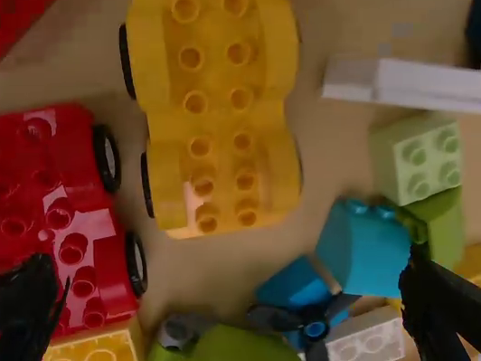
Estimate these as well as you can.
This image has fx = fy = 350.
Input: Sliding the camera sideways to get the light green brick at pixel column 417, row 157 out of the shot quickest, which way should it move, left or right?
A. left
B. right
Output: A.
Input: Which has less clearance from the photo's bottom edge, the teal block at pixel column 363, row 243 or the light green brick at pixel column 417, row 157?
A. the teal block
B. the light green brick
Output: A.
